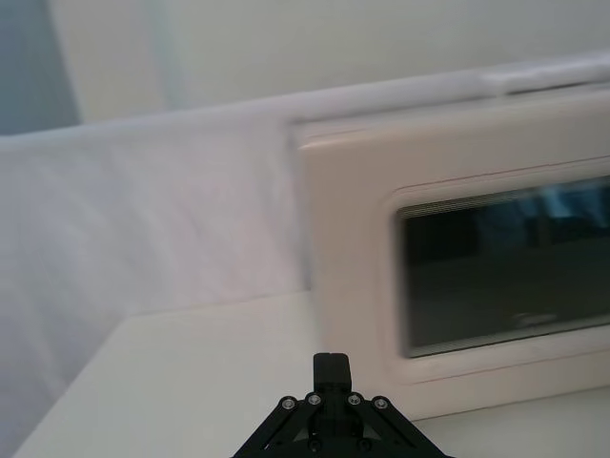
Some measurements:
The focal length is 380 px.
At what distance from the camera does the surface at (335, 271) appear? Report lengths in centimeters.
26.3
Camera distance of the door at (496, 268)? Report lengths in centimeters.
28.5
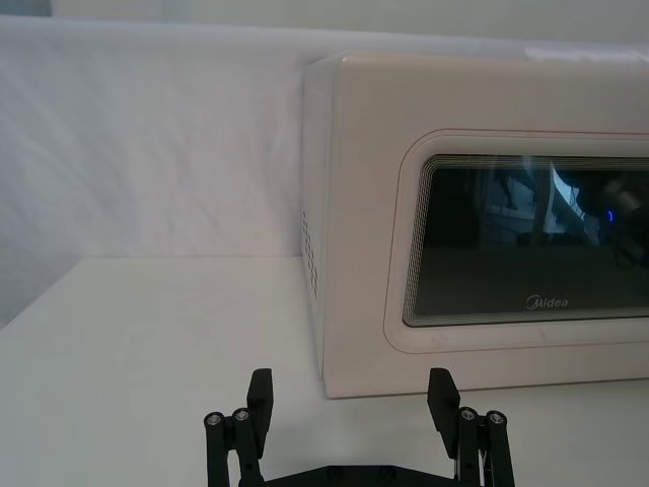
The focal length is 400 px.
At what distance from the camera does the surface at (224, 135) appear? Report lengths in centimeters.
50.6
Camera distance of the surface at (554, 299)? Report lengths in centimeters.
29.9
